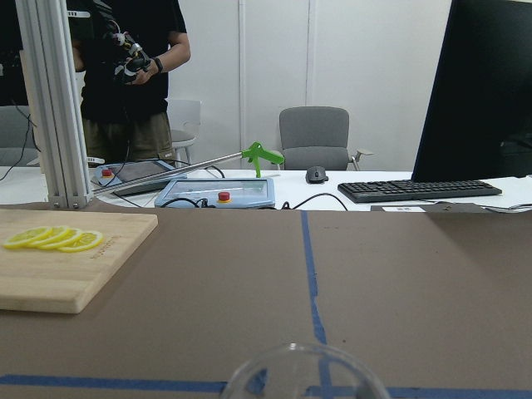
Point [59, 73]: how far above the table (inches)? It's 8.8 inches up.
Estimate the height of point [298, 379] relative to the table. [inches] Its height is 0.7 inches.
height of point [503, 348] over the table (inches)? Its height is 0.0 inches.
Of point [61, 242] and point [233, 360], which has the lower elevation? It's point [233, 360].
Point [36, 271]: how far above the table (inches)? It's 0.7 inches up.
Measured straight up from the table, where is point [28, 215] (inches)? It's 0.7 inches up.
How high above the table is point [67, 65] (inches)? It's 9.3 inches up.
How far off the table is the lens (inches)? It's 9.2 inches up.
